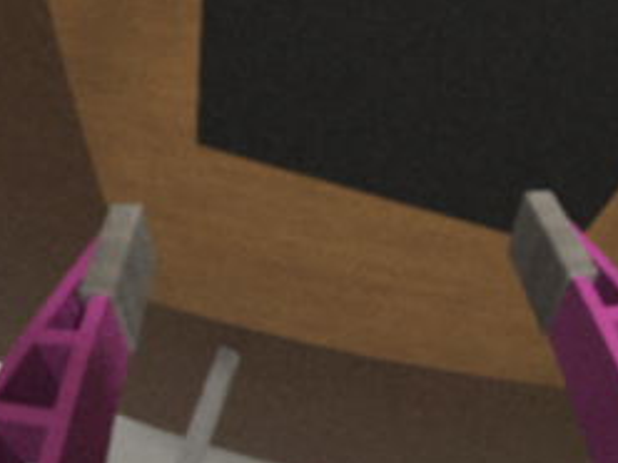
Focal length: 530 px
Out of pixel 320,190 and pixel 385,8, closest to the camera is pixel 385,8.
Comparing pixel 499,8 with pixel 507,289, the nearer to the camera is pixel 499,8.
Judging by eye, pixel 63,168 is 1.782m from the camera.
Pixel 200,3 lies at roughly 0.385m from the camera.
